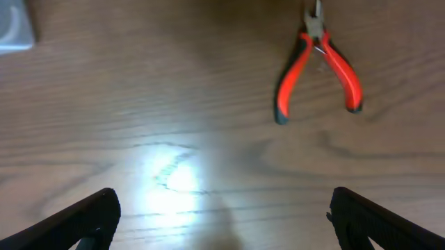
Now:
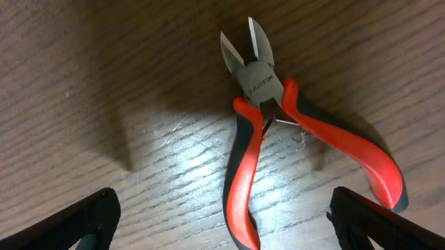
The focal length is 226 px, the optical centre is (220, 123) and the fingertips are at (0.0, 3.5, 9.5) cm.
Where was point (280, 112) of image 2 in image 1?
[318, 45]
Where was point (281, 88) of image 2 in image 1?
[322, 33]
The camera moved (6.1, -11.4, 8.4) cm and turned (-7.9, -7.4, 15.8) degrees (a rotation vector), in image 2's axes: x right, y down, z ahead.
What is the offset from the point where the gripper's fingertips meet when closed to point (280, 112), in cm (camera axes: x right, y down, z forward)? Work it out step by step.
Match in image 1: (318, 45)
Lens distortion: small
With the camera's turn undone = (318, 45) rotated by (7.9, 7.4, -15.8) degrees = (329, -30)
Parallax in y = -30 − 112 = -142 px
Pixels from centre = -30 − 123 = -153 px
Depth = (focal length × move down − pixels from centre × move ahead) ÷ parallax = (226 × (-11.4) − (-153) × 8.4) ÷ (-142) = (-2576.4 − (-1285.2)) ÷ (-142) = -1291.2 ÷ (-142) = 9.1 cm
Right of the camera = (x − centre x) × depth ÷ focal length = (280 − 220) × 9.1 ÷ 226 = 2.4 cm
Down from the camera = (y − centre y) × depth ÷ focal length = (112 − 123) × 9.1 ÷ 226 = -0.4 cm
From the fingertips = (right, down, depth) − fingertips = (2.4, -0.4, 9.1) − (0.0, 3.5, 9.5) = (2.4, -3.9, -0.4) cm
If I closed now, would that point be between the fingertips? no
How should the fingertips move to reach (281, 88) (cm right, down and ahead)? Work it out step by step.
Match in image 1: (322, 33)
Lens distortion: small
With the camera's turn undone = (322, 33) rotated by (7.9, 7.4, -15.8) degrees = (331, -46)
Parallax in y = -46 − 88 = -134 px
Pixels from centre = -46 − 123 = -169 px
Depth = (focal length × move down − pixels from centre × move ahead) ÷ parallax = (226 × (-11.4) − (-169) × 8.4) ÷ (-134) = (-2576.4 − (-1419.6)) ÷ (-134) = -1156.8 ÷ (-134) = 8.6 cm
Right of the camera = (x − centre x) × depth ÷ focal length = (281 − 220) × 8.6 ÷ 226 = 2.3 cm
Down from the camera = (y − centre y) × depth ÷ focal length = (88 − 123) × 8.6 ÷ 226 = -1.3 cm
From the fingertips = (right, down, depth) − fingertips = (2.3, -1.3, 8.6) − (0.0, 3.5, 9.5) = (2.3, -4.8, -0.9) cm
If I closed now, would that point be between the fingertips? no
